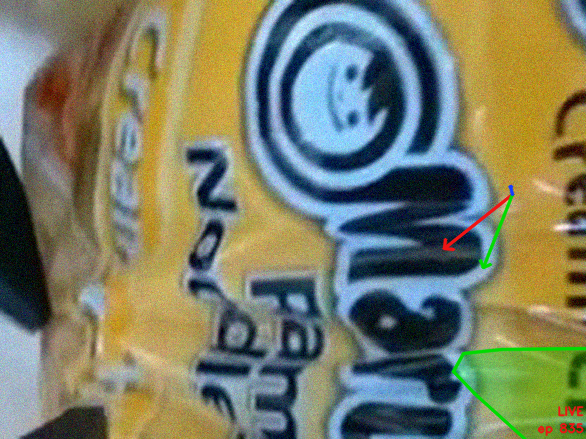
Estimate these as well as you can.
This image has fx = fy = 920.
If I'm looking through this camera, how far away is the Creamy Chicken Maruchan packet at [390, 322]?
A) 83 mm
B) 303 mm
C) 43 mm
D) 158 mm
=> A
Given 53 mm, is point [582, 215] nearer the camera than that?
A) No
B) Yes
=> A
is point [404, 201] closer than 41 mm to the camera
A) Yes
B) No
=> B
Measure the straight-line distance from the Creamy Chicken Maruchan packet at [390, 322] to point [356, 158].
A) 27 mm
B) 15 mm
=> B
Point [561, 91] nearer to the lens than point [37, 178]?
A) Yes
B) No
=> A
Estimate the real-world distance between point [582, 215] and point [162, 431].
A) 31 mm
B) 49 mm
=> B
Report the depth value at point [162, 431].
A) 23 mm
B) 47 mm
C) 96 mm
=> C
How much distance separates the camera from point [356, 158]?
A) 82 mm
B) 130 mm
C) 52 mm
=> A
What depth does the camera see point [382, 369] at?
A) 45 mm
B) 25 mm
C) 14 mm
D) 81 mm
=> D
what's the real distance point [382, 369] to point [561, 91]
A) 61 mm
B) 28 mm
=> B
